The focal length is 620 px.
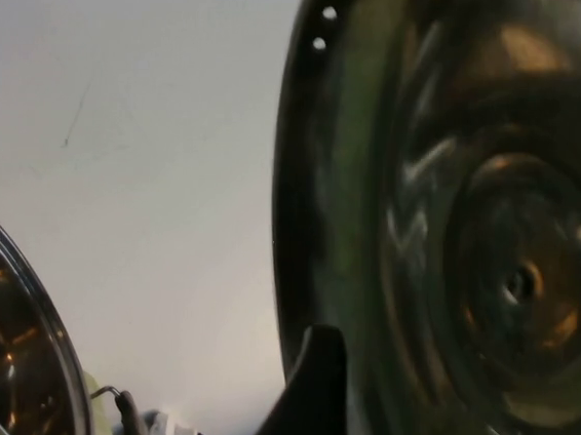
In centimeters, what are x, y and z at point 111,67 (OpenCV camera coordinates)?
(-17.0, -14.3, 59.4)

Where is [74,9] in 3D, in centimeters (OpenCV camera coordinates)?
(-19.4, -18.7, 56.3)

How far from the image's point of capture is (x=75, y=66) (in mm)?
582

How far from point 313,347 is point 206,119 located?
1.870ft

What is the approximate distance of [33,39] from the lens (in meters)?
0.56

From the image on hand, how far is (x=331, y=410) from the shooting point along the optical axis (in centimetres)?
8.2

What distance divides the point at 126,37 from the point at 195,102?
9.1 cm

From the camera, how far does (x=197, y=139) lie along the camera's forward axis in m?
0.66

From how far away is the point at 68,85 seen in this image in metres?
0.59

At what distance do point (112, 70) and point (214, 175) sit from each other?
0.15 meters

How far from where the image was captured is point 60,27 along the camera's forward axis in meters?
0.56

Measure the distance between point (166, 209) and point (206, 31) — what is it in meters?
0.20

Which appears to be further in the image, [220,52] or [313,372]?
[220,52]

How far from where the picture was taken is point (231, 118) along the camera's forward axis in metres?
0.66

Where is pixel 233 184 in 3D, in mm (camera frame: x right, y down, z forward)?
(-64, -38, 695)

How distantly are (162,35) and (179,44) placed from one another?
0.02 m

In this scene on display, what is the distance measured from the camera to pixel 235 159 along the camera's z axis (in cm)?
68.3

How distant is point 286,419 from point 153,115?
22.76 inches

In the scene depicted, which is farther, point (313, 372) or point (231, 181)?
point (231, 181)

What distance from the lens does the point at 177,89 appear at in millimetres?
624
